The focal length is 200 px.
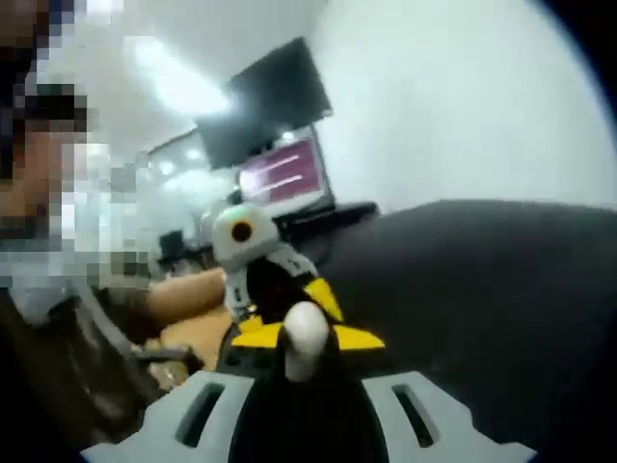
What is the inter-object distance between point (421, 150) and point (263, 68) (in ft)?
2.318

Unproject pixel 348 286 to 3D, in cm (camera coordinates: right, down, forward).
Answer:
(4.9, 6.6, 24.0)

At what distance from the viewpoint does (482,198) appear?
466 millimetres

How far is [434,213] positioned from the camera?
0.481 m

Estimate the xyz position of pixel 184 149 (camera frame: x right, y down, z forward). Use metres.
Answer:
(-1.804, -1.225, 2.412)

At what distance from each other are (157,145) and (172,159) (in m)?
0.444

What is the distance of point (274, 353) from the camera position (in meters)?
0.080

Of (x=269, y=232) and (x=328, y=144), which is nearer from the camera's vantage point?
(x=269, y=232)

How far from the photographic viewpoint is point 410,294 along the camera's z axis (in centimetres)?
17.6

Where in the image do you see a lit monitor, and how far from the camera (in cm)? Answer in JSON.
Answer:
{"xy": [283, 174], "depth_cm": 73.8}

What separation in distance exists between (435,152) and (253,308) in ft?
2.580

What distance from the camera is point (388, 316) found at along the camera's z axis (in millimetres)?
157

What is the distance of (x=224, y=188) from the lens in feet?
8.338

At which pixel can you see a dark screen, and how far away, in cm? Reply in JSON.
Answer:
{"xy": [264, 101], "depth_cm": 63.1}

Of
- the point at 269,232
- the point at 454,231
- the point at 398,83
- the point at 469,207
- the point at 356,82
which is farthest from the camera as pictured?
the point at 356,82

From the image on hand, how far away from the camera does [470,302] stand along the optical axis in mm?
123

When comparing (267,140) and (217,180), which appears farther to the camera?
(217,180)

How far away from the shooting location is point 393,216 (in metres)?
0.617

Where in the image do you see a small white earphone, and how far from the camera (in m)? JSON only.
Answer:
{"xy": [305, 340], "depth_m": 0.103}

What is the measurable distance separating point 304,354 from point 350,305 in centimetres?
10.7
